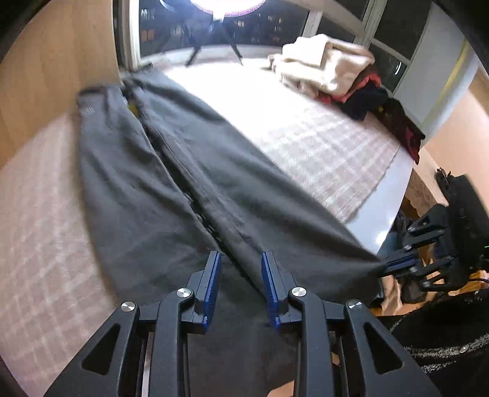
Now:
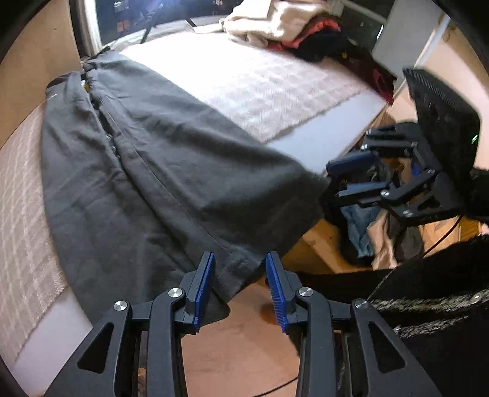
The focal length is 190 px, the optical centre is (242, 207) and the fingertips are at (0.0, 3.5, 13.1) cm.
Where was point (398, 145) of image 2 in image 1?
[430, 237]
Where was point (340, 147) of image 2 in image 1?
[388, 224]
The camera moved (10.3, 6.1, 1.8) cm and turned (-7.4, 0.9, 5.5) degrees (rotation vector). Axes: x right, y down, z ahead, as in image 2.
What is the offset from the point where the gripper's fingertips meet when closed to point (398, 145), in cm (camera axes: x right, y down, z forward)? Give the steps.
In image 1: (430, 237)
Lens distortion: too large to triangulate
Estimated depth ≈ 14.7 cm
Right of the camera ≈ 17.3 cm
Down from the camera ≈ -6.8 cm
From the fingertips = (right, down, depth) - fingertips = (17.3, -6.8, 14.7) - (0.0, 3.5, 13.1) = (17.3, -10.3, 1.6) cm
Between the fingers? no
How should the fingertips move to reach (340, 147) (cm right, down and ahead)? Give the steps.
In image 1: (388, 224)
Lens distortion: too large to triangulate
Estimated depth ≈ 23.6 cm
Right of the camera ≈ 14.1 cm
Down from the camera ≈ -8.6 cm
From the fingertips = (right, down, depth) - fingertips = (14.1, -8.6, 23.6) - (0.0, 3.5, 13.1) = (14.1, -12.1, 10.5) cm
Between the fingers? no
